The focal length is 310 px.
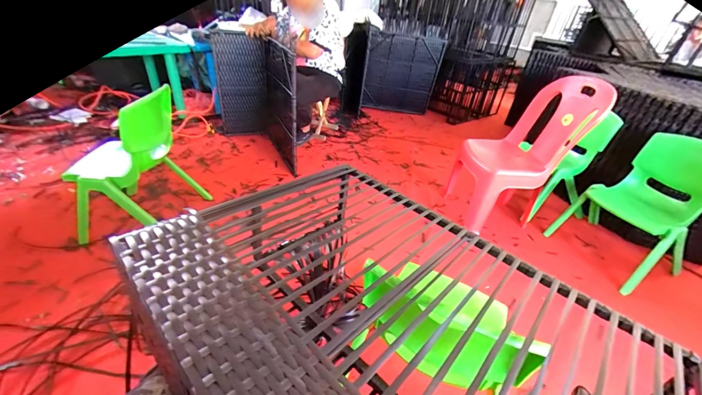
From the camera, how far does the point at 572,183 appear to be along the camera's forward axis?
1507 millimetres

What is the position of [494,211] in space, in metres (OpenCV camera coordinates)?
(0.718, 0.071, 1.544)

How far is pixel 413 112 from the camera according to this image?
2.66 metres

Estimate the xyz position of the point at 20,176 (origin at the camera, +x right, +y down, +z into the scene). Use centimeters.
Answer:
(-153.5, -9.8, 142.9)

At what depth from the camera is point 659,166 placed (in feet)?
4.10

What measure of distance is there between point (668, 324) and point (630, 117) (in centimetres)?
86.4

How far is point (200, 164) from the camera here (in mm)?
1729

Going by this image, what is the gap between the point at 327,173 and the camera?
0.70 metres

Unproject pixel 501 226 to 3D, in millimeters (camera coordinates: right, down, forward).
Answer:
(705, 136, 1446)

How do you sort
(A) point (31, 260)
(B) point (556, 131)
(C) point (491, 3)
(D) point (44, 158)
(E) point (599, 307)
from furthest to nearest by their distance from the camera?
(C) point (491, 3) > (D) point (44, 158) > (B) point (556, 131) > (A) point (31, 260) > (E) point (599, 307)

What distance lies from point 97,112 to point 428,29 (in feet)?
7.89

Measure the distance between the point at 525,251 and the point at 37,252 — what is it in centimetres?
186.9

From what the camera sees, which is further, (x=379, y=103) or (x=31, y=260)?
(x=379, y=103)

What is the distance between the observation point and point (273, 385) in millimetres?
304

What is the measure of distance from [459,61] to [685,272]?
73.54 inches

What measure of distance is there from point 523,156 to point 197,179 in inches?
64.97

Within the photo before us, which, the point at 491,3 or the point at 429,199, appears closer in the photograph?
the point at 429,199

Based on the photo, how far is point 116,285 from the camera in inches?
39.64

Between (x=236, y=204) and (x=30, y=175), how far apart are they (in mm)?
1572

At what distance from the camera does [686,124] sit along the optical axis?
1215mm

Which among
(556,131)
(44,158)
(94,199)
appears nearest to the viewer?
(94,199)

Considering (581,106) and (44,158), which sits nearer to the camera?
(581,106)

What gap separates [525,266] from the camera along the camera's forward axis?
0.52m
